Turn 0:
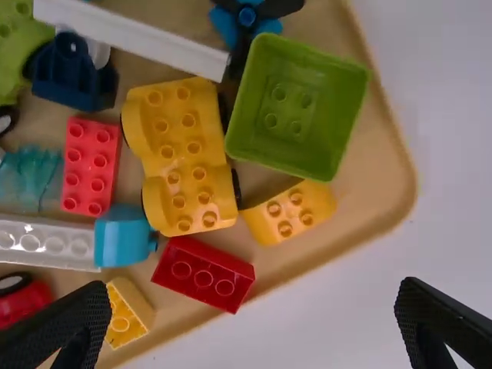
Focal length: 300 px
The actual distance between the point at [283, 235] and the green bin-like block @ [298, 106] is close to eighty-five millimetres.
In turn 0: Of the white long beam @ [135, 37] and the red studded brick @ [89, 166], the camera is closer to the white long beam.
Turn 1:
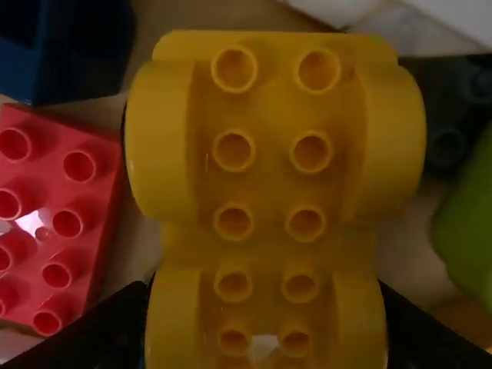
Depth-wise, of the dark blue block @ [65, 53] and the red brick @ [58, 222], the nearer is the dark blue block.
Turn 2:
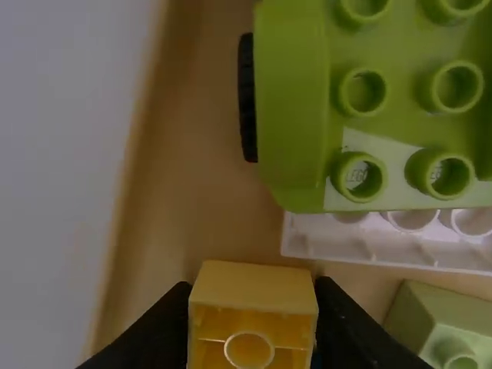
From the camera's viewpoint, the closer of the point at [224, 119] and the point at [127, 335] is the point at [127, 335].
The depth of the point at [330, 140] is sixty-six millimetres.
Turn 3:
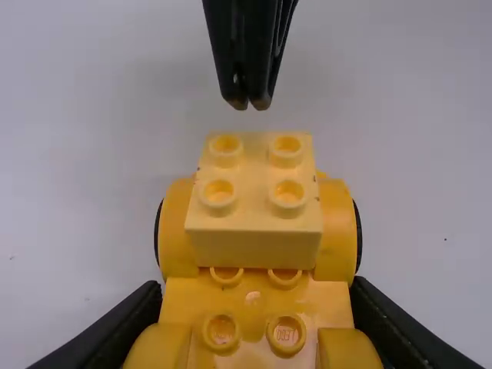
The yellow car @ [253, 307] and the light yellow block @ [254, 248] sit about sixteen millimetres from each other.
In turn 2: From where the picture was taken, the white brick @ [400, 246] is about ninety-three millimetres away.
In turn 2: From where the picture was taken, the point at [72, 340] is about one hundred thirteen millimetres away.
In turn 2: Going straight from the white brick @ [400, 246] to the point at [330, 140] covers forty-nine millimetres.
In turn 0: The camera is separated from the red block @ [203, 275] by two hundred seven millimetres.
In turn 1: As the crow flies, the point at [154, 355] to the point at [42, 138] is sixty-one millimetres.
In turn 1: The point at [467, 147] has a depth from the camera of seventy-one millimetres.
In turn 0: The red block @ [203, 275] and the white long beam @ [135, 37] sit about one hundred fifty millimetres from each other.
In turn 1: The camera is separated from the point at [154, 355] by sixty-three millimetres.
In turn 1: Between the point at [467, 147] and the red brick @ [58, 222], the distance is one hundred six millimetres.
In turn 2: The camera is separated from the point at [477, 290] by one hundred one millimetres.
